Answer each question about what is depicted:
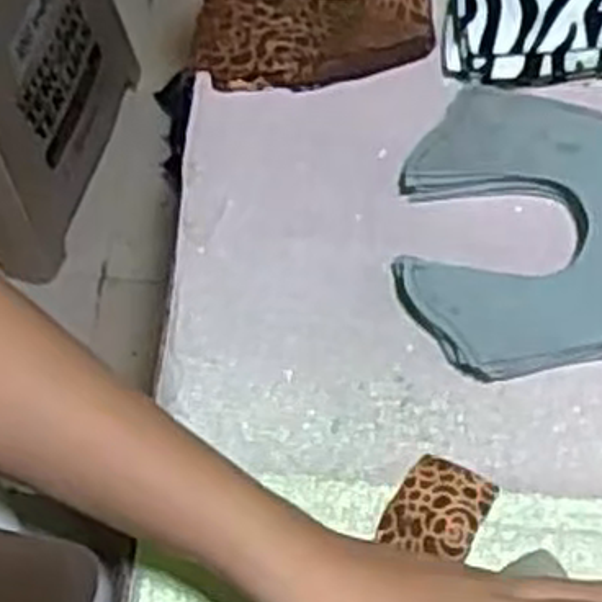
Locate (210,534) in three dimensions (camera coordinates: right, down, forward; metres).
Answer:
(-0.032, 0.083, 0.409)

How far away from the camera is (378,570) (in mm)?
417

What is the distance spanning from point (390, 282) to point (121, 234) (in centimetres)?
82.9

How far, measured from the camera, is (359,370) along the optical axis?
60.1 centimetres

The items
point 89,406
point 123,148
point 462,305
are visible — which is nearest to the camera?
point 89,406

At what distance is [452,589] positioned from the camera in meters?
0.42

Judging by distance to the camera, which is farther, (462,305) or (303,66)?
(303,66)

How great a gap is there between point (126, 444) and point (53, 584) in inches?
2.49

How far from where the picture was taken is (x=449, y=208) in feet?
2.07

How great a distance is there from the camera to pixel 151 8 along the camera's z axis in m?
1.59

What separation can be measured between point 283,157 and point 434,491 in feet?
0.67

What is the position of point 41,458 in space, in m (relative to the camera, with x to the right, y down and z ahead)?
(-0.092, 0.056, 0.412)

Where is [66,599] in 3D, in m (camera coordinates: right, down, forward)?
(-0.075, 0.095, 0.366)

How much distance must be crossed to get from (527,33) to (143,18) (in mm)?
1041

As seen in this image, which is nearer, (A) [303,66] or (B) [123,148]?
(A) [303,66]

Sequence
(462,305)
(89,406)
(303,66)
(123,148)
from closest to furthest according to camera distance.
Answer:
(89,406) < (462,305) < (303,66) < (123,148)

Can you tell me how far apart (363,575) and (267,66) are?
33.8 cm

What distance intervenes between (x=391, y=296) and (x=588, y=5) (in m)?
0.19

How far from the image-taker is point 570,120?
2.070 feet

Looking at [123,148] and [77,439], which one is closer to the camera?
[77,439]

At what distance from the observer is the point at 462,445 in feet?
1.92

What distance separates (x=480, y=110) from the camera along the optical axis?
25.03 inches

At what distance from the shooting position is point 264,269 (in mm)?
624
